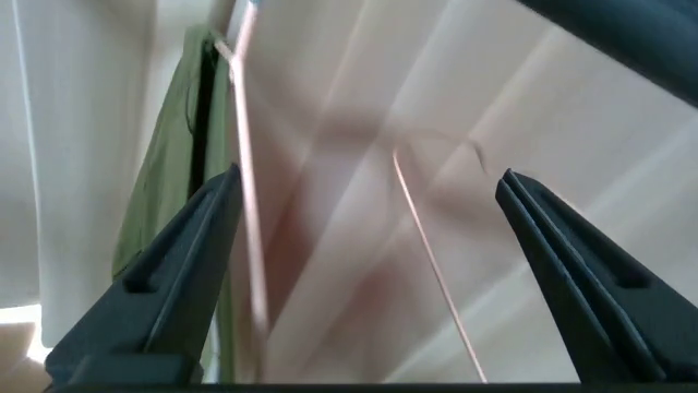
### Estimate the distance that separates the surface at (614, 200) and the surface at (474, 277). [centimetres] Tell me briefly.
The distance is about 17.2 centimeters.

### For this image, determine the depth of the surface at (474, 277). [centimetres] Tell me briefly.
Around 44.1 centimeters.

### Report the depth value at the surface at (515, 276). [centimetres] Tell me briefly.
42.4 centimeters from the camera.

### what is distance of the surface at (614, 200) to the camera
[centimetres] Tell me briefly.
Depth: 34.1 centimeters.

### Where along the depth axis is the surface at (372, 332), counting from the camera? [centimetres] Tell me briefly.
That's 56.1 centimeters.

### From this vantage point, how far off is the surface at (646, 93)? [centimetres] Tell me briefly.
Somewhere near 28.3 centimeters.

### distance from camera to the surface at (418, 332)? [centimetres] Tell me briefly.
It's 52.9 centimeters away.

### Judge whether the surface at (621, 69) lies more than 52 centimeters away from the camera. Return a boolean.
False

